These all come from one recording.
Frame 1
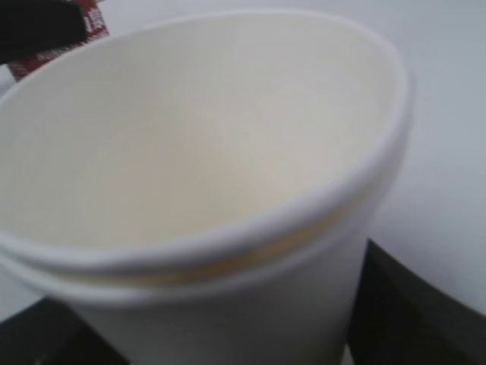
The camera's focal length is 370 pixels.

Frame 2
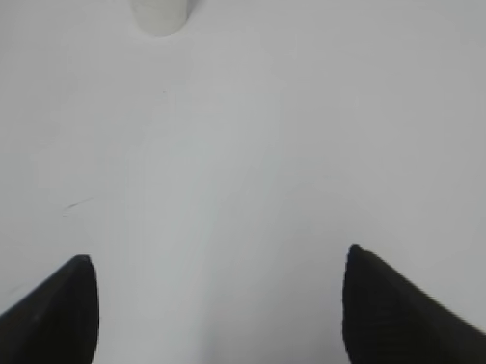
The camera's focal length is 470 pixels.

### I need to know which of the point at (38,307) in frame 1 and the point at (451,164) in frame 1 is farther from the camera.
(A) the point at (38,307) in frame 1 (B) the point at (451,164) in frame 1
B

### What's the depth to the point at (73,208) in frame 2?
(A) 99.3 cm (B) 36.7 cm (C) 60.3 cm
B

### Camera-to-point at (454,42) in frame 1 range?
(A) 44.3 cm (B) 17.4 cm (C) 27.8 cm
C

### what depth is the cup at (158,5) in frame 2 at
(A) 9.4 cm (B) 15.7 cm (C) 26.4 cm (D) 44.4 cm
D

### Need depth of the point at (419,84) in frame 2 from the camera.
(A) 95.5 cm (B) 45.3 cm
B

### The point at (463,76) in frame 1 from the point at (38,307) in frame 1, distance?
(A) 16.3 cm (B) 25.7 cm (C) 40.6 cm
B

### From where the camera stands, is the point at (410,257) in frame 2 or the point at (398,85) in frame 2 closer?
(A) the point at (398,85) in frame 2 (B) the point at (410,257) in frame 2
B

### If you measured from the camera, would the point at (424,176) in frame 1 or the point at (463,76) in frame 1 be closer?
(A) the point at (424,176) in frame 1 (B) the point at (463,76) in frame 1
A

